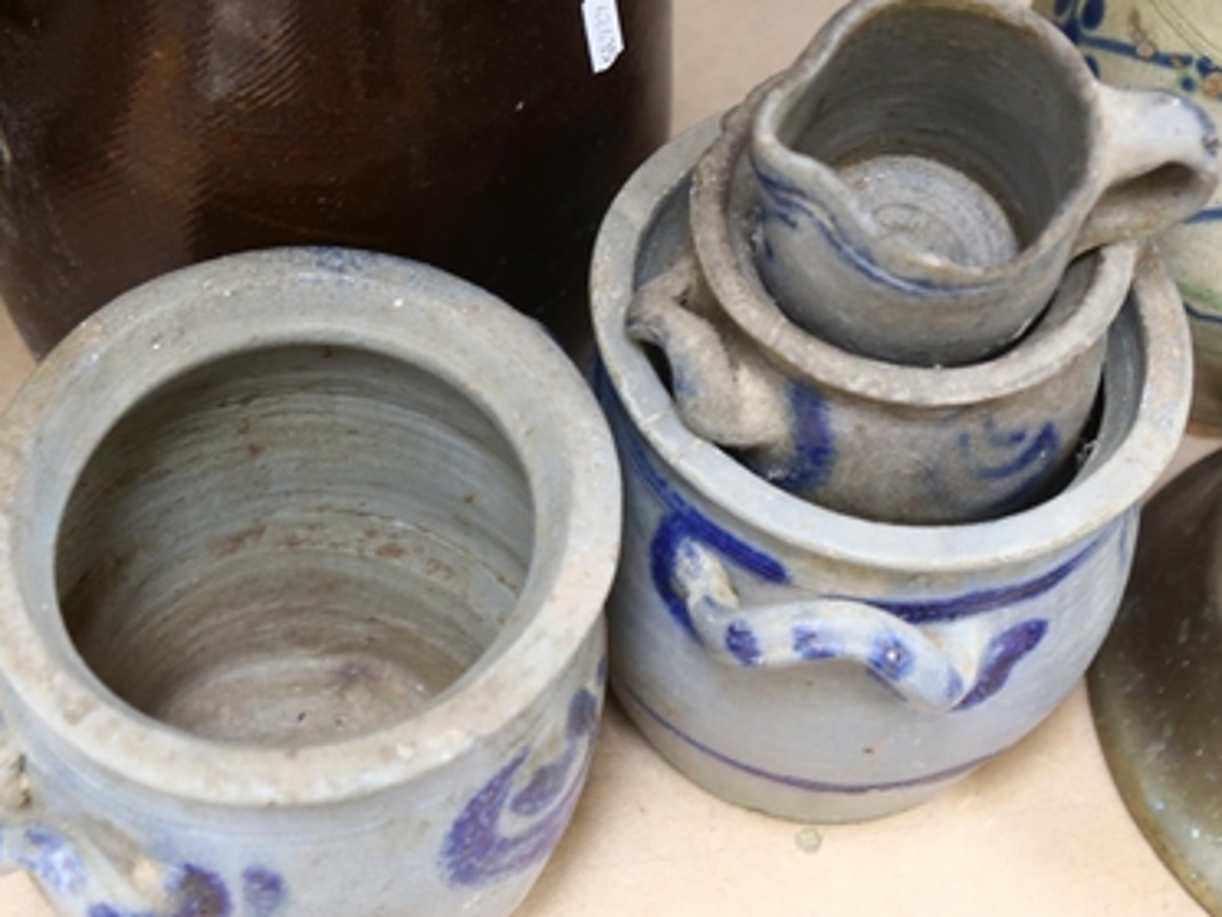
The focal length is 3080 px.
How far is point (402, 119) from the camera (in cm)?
90.5
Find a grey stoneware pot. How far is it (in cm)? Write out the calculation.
Pixel: (836, 593)
Endpoints: (625, 547), (1118, 599)
Apparent size = √((1118 − 625)² + (599 − 547)²) = 496 px
Actual size ≈ 14.3 cm
Distance from the camera = focal length × actual size ÷ apparent size = 3080 × 14.3 ÷ 496 = 88.8 cm
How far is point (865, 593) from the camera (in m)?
0.868
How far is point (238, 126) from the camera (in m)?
0.903
